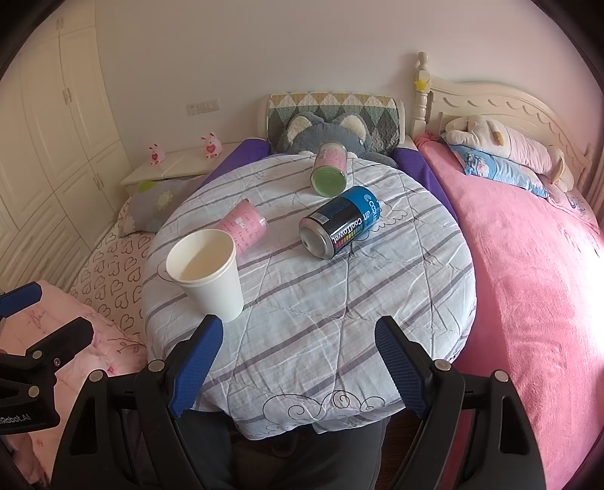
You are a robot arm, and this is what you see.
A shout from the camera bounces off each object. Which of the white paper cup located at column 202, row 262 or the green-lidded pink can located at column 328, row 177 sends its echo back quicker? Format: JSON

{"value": "the white paper cup"}

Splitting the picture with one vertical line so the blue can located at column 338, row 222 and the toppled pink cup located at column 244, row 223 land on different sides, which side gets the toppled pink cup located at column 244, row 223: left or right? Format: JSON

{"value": "left"}

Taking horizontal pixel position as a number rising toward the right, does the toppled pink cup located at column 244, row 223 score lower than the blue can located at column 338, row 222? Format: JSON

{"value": "yes"}

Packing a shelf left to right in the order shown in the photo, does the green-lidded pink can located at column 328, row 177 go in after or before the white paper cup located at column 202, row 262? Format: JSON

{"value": "after"}

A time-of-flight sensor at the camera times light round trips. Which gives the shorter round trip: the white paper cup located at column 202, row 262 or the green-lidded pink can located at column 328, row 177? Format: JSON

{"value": "the white paper cup"}

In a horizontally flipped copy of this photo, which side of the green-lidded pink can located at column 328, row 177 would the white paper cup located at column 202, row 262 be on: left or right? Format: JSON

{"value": "right"}

